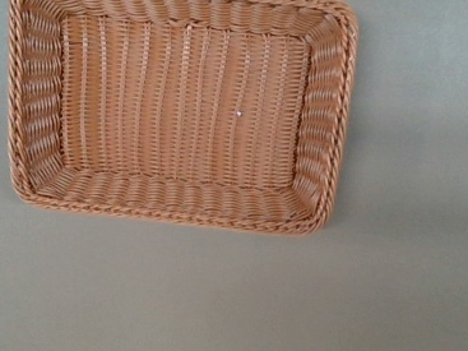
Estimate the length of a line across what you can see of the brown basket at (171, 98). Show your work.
Real span: about 34.2 cm
Edges: (10, 81), (346, 118)
Span in the image = sqrt((346 - 10)^2 + (118 - 81)^2) = 338 px
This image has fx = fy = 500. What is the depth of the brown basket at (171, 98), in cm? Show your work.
Distance = focal length * real span / span in the image = 500 * 34.2 / 338 = 50.6 cm
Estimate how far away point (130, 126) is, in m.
0.567
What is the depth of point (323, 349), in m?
0.639
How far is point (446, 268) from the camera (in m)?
0.612
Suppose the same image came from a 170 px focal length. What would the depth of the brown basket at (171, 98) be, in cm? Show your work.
Distance = focal length * real span / span in the image = 170 * 34.2 / 338 = 17.2 cm
